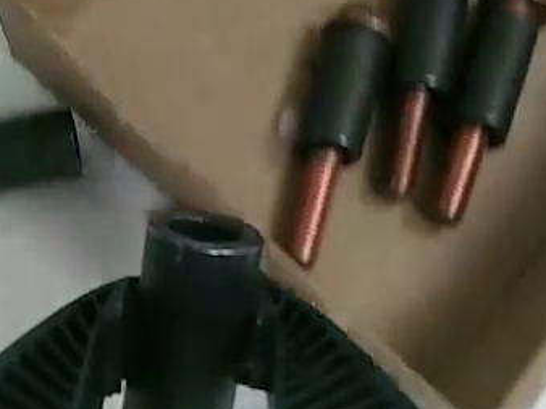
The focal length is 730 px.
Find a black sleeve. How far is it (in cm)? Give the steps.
Pixel: (193, 348)
Opposite edges: (138, 323), (251, 342)
Size in the image = √((251 - 138)² + (342 - 323)²) = 115 px
Actual size ≈ 1.9 cm
Distance from the camera = focal length · actual size / size in the image = 730 · 1.9 / 115 = 12.1 cm
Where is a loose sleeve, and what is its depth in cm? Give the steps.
Pixel: (10, 151)
Opposite edges: (5, 119), (17, 187)
Size in the image = √((17 - 5)² + (187 - 119)²) = 69 px
Actual size ≈ 1.9 cm
Distance from the camera = focal length · actual size / size in the image = 730 · 1.9 / 69 = 20.1 cm
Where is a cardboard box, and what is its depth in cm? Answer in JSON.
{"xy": [50, 39], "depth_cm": 17.1}
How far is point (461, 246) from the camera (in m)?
0.212
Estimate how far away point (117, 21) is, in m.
0.222
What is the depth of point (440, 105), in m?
0.218
